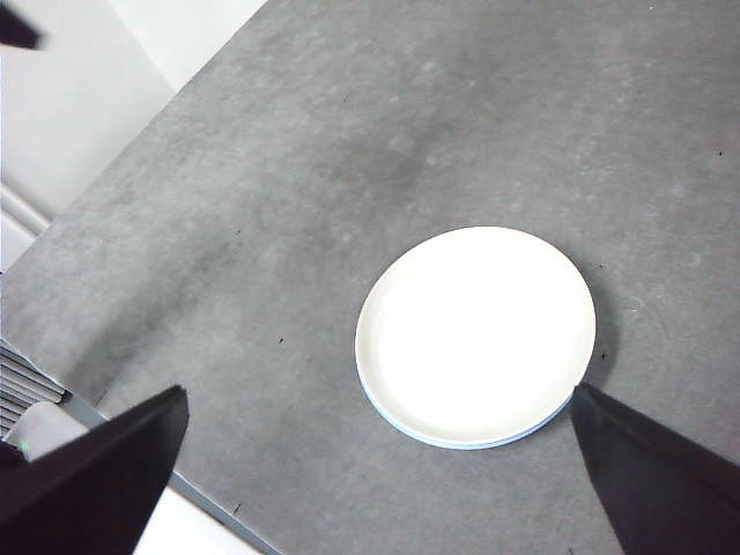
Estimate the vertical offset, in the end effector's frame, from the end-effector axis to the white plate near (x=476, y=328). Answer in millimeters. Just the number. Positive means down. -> 137
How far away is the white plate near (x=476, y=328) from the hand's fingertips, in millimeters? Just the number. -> 347
